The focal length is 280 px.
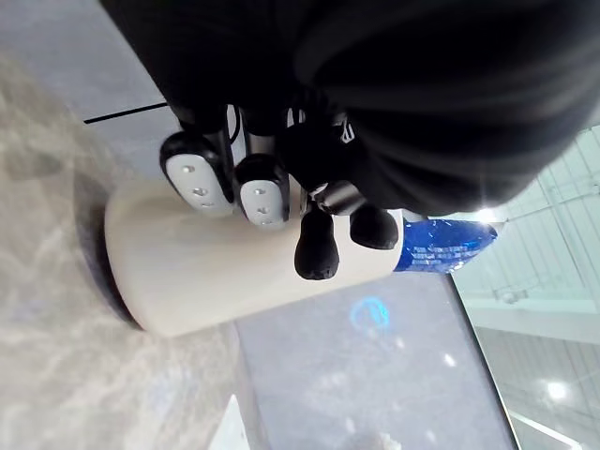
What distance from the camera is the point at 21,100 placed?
85 mm

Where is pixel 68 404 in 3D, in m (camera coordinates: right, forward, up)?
(-0.062, 0.071, -0.044)

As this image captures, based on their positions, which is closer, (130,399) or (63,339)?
(63,339)

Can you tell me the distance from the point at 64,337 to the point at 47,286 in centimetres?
1.5

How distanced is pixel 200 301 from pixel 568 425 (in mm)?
450

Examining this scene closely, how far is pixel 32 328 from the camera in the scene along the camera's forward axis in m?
0.067

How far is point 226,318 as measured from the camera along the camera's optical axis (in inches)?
4.71

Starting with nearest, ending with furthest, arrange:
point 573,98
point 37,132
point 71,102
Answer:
point 573,98 < point 37,132 < point 71,102

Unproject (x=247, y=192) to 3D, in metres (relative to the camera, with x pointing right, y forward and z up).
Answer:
(-0.021, 0.093, 0.014)

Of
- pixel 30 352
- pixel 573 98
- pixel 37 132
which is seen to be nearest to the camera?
pixel 573 98

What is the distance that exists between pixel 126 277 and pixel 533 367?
0.427m

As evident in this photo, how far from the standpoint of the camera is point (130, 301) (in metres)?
0.106

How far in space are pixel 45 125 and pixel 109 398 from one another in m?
0.092

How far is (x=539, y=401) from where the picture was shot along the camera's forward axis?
32.2 centimetres

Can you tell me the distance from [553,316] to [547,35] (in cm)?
44.1

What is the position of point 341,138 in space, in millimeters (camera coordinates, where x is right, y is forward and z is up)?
(9, 80, 28)

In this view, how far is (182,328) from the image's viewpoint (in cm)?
11.5

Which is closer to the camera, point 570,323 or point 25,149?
point 25,149

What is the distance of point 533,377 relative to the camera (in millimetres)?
327

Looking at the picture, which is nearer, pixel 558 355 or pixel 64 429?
pixel 64 429

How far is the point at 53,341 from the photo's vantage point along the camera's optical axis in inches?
2.83

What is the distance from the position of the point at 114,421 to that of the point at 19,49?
494mm

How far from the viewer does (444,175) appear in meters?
0.055
